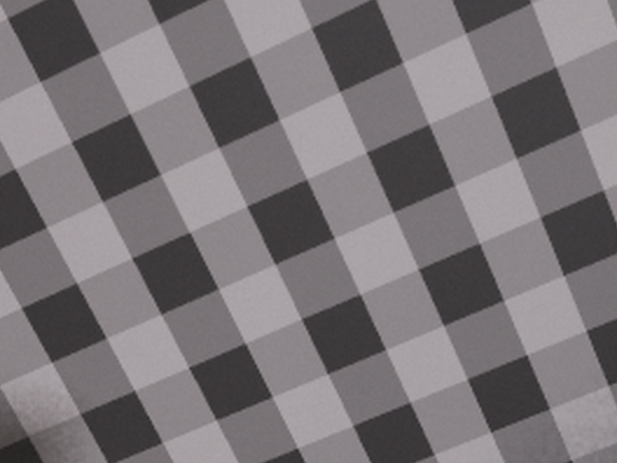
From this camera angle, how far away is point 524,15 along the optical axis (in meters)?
0.145

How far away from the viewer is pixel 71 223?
0.153 m

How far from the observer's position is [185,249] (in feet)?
0.505

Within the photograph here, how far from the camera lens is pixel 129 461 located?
0.162m

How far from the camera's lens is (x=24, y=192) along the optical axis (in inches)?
6.00

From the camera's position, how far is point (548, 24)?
0.476 ft
